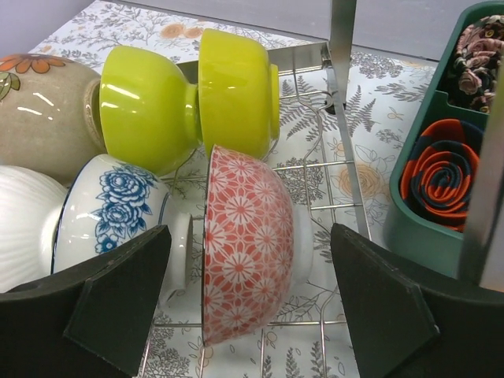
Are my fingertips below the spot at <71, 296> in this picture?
No.
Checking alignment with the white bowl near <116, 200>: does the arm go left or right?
Going by the photo, left.
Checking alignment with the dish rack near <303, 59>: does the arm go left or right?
Going by the photo, right.
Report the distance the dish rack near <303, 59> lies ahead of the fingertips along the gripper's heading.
It's 216mm.
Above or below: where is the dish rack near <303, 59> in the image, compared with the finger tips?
The dish rack near <303, 59> appears above the finger tips in the image.
